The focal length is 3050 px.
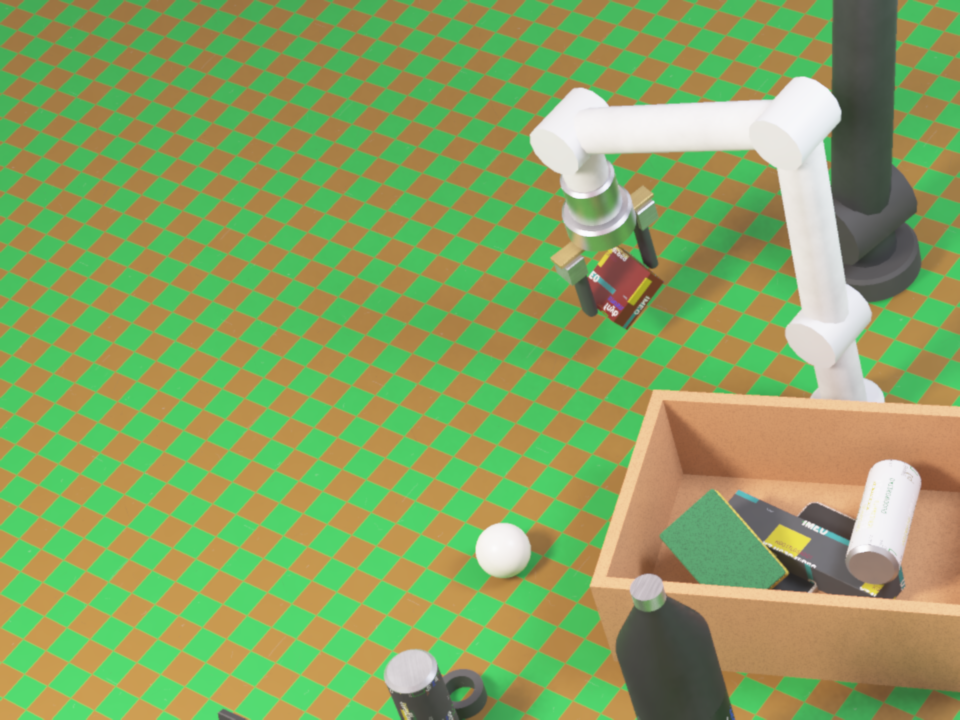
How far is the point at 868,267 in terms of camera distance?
3.309 meters

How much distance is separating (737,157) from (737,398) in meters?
0.508

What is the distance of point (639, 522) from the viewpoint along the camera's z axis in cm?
307.4

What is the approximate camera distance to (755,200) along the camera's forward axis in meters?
3.474

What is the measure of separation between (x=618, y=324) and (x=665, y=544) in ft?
1.097

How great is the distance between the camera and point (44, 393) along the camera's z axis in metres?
3.527

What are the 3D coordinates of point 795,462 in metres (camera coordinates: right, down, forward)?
(0.326, 0.106, 3.142)

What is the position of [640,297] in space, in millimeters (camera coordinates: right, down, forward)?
(173, -68, 3291)

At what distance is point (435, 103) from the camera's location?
3722 mm

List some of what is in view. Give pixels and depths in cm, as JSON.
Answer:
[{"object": "bottle", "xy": [669, 658], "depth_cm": 272.8}]

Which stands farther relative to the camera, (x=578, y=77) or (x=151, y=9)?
(x=151, y=9)

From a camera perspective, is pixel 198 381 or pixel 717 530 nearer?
pixel 717 530

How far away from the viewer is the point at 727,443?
3150 millimetres

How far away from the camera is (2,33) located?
13.204 ft

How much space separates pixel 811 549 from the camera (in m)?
3.051

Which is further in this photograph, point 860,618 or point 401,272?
point 401,272

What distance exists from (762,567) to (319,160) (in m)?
0.938

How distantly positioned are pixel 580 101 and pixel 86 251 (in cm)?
83.9
